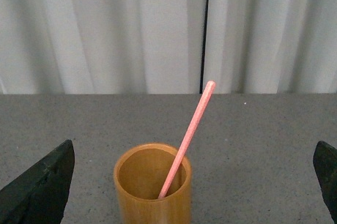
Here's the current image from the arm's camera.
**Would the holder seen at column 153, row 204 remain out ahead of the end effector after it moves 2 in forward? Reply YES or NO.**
YES

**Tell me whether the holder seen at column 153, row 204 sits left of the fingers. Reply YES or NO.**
YES

